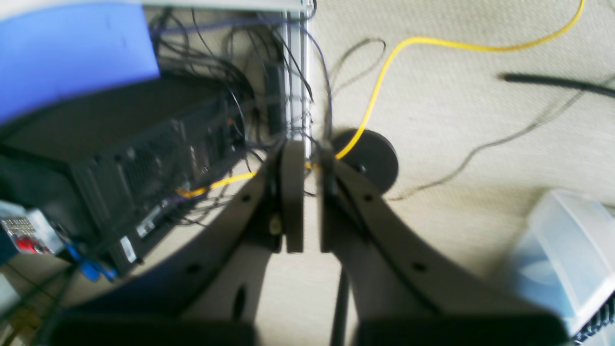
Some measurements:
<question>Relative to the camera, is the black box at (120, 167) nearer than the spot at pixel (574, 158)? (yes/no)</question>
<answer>Yes.</answer>
